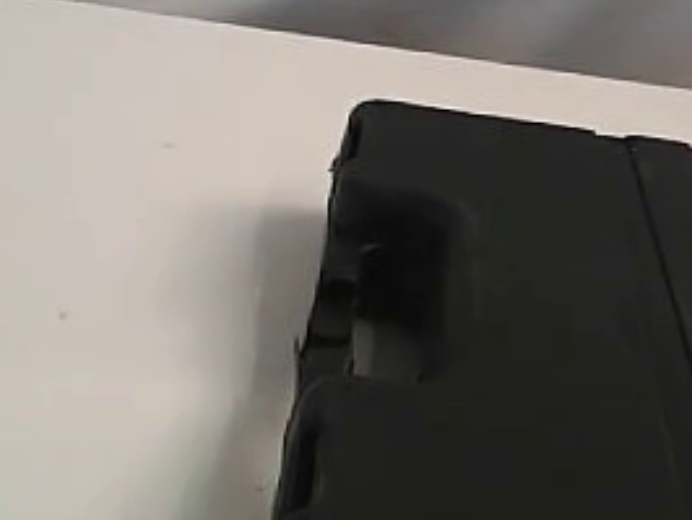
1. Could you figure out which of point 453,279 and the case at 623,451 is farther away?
Point 453,279, by depth.
